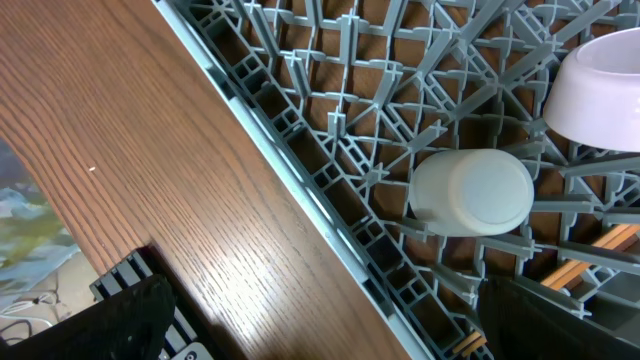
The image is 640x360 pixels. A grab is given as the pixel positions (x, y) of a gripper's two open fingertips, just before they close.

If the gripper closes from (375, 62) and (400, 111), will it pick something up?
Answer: Yes

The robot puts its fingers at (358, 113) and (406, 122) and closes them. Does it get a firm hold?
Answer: No

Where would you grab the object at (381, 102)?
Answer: [[370, 70], [400, 105]]

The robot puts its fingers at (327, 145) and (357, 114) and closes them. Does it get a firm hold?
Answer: Yes

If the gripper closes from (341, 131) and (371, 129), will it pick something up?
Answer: No

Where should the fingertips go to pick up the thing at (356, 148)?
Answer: [[337, 153], [358, 107]]

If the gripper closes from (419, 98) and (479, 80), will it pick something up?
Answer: No

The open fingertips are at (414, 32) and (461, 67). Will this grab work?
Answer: Yes

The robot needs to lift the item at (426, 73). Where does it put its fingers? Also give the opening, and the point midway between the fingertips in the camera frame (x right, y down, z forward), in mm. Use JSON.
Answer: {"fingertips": [[417, 44], [451, 66]], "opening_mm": 34, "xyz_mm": [93, -105, 271]}

